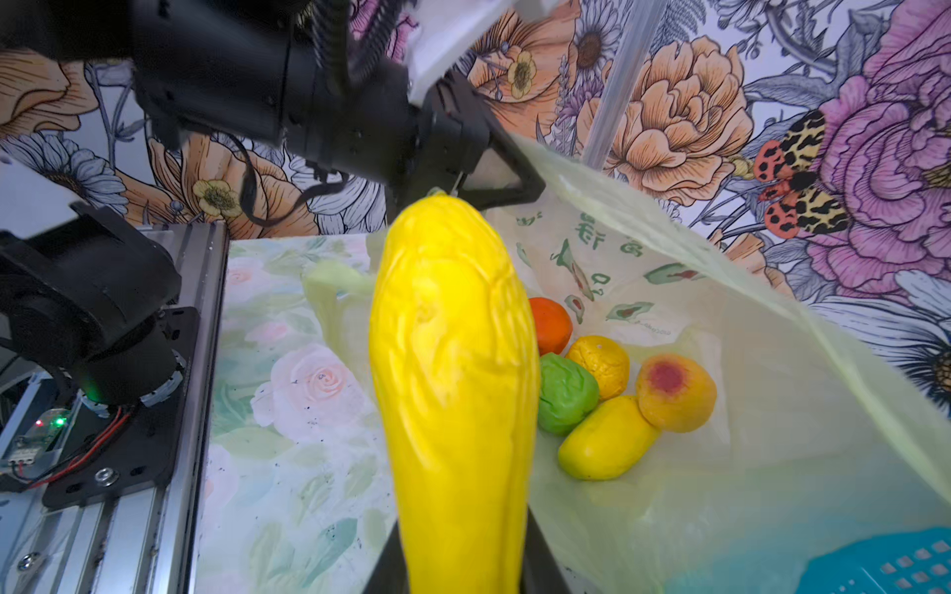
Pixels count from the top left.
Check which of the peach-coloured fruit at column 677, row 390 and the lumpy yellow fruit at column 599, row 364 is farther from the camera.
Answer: The lumpy yellow fruit, by depth.
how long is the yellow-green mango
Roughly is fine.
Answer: It's about 9 centimeters long.
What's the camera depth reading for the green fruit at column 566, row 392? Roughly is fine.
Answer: Depth: 33 centimeters.
